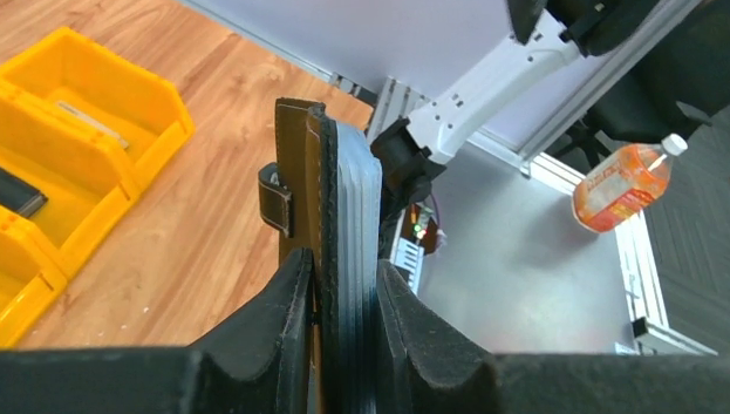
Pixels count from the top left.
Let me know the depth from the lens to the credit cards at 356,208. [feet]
0.4 feet
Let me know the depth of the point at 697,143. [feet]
12.3 feet
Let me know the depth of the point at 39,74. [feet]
1.8 feet
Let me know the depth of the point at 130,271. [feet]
1.7 feet
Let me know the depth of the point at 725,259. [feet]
9.6 feet
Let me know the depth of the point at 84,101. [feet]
2.0 feet
